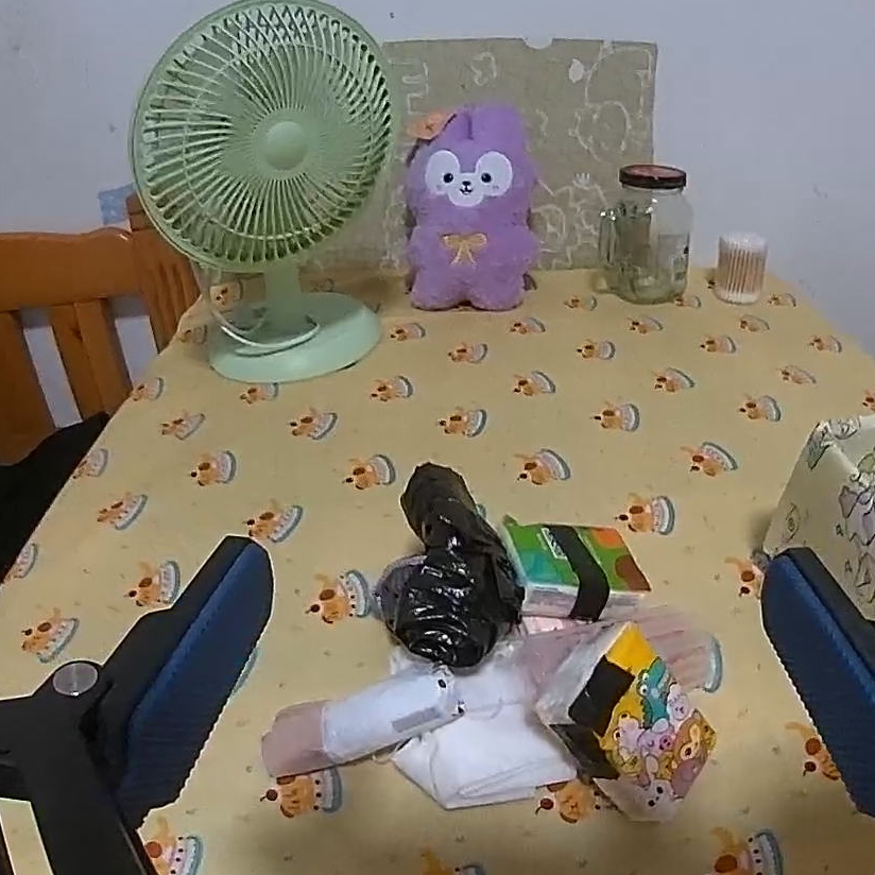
After a 180-degree roll of the camera about its lens axis, is the green desk fan pictured to the left or right of the purple plush toy?
=> right
Which direction, right or left, would you tug the green desk fan to get it nearer the middle of the image?
=> right
In a depth map coloured red for near and blue for far, would the purple plush toy be bluer than the green desk fan?
=> yes
If the purple plush toy and the green desk fan swapped places, would the purple plush toy end up closer to the camera than it is now?
=> yes
